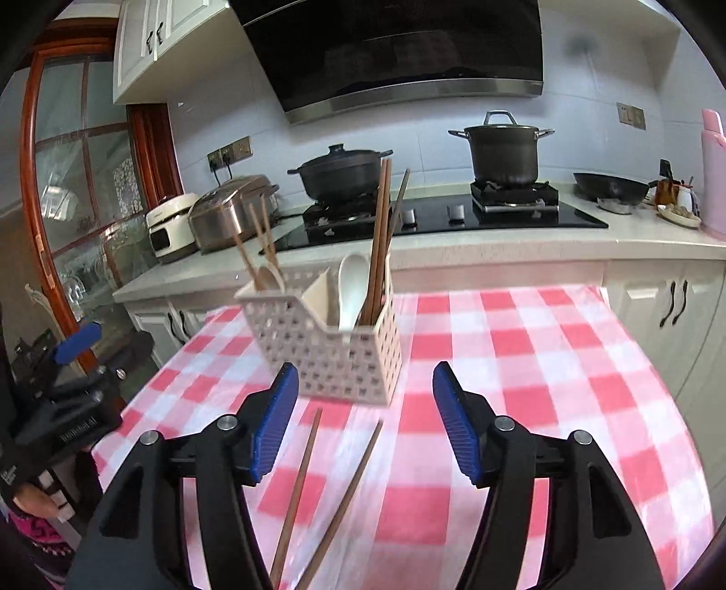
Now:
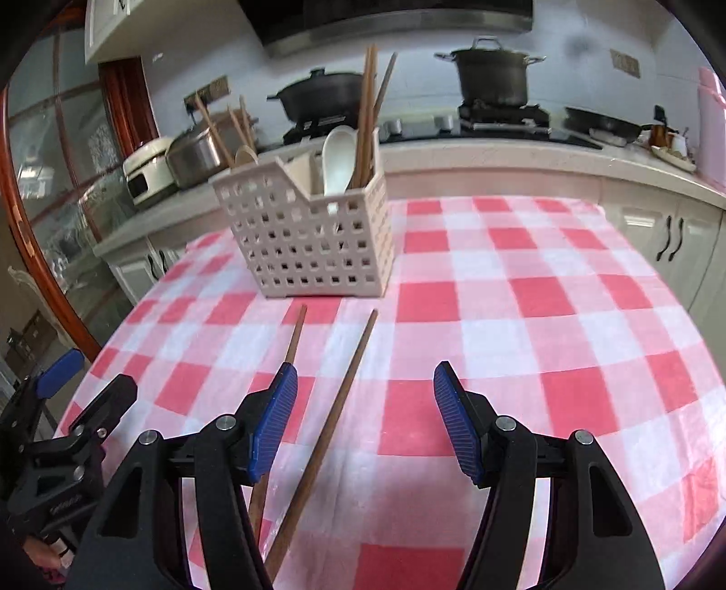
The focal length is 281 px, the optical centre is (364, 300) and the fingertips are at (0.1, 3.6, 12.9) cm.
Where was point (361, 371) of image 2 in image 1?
[366, 475]
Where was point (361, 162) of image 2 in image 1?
[373, 291]
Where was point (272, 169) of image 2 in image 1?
[293, 300]
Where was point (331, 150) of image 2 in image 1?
[346, 272]
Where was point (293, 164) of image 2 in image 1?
[312, 289]
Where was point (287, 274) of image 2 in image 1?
[305, 382]
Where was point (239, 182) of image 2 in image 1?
[263, 303]
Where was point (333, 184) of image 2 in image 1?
[348, 304]
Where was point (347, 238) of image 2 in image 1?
[359, 362]
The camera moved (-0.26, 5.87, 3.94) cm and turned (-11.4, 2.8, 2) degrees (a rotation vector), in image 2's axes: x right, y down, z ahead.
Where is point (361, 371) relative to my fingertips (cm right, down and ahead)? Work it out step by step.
Match in image 1: (366, 475)
Lens distortion: too large to triangulate
Depth ≈ 20.7 cm
Right of the camera ≈ -0.3 cm
Down from the camera ≈ 5.4 cm
From the fingertips = (right, down, depth) − fingertips = (-0.3, 5.4, 20.7) − (0.1, 3.6, 12.9) = (-0.4, 1.8, 7.8) cm
Between the fingers? no
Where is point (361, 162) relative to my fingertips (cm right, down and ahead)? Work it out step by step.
Match in image 1: (373, 291)
Lens distortion: too large to triangulate
Depth ≈ 23.2 cm
Right of the camera ≈ -0.3 cm
Down from the camera ≈ -12.4 cm
From the fingertips = (right, down, depth) − fingertips = (-0.3, -12.4, 23.2) − (0.1, 3.6, 12.9) = (-0.4, -16.0, 10.3) cm
Between the fingers? no
